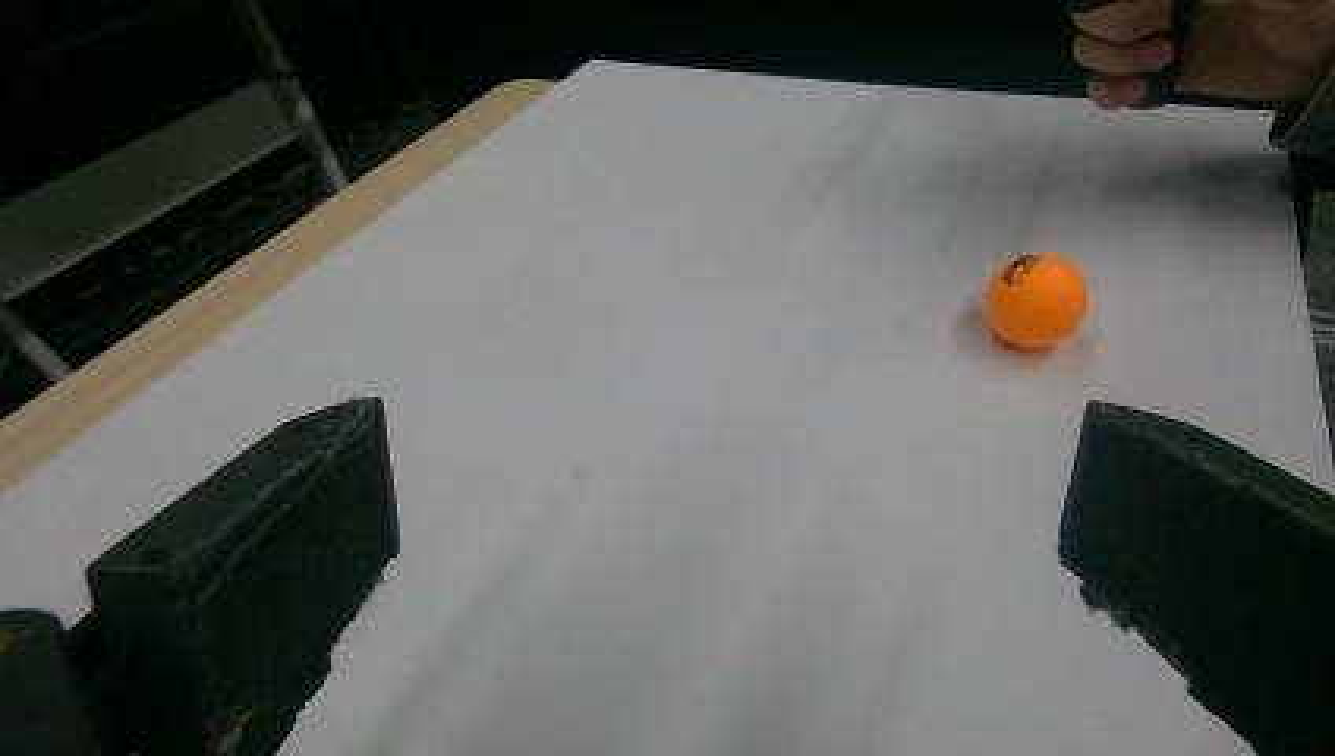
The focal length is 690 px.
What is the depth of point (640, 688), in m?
0.22
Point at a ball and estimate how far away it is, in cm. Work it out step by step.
Position in the image: (1037, 300)
Opposite edges: (1037, 253), (1037, 351)
Apparent size = 351 - 253 = 98 px
Actual size ~ 4.1 cm
Depth = focal length * actual size / apparent size = 690 * 4.1 / 98 = 28.9 cm
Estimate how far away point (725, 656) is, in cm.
22.5
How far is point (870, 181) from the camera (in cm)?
41.7
